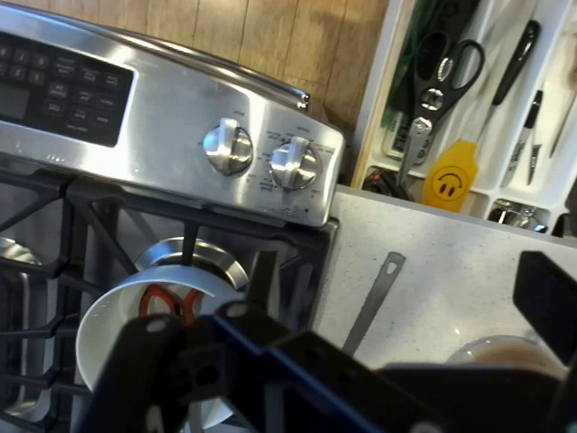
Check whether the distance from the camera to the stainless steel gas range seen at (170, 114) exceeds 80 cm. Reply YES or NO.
NO
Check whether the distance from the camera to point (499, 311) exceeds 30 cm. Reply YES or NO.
YES
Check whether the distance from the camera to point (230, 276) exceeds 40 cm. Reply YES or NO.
YES
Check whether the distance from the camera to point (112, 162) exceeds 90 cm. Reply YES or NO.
NO
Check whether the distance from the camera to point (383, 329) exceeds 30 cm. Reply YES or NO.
YES
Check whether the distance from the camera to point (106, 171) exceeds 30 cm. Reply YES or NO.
YES
